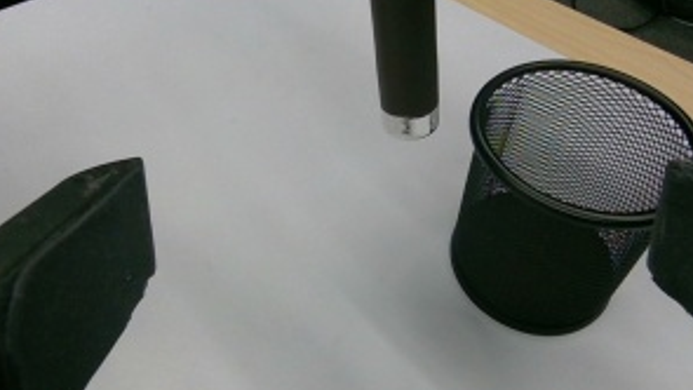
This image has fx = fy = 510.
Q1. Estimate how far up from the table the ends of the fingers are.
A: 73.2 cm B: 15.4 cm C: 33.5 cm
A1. B

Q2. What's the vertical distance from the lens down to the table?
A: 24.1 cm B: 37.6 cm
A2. A

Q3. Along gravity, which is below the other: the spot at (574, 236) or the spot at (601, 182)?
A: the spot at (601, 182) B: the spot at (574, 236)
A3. A

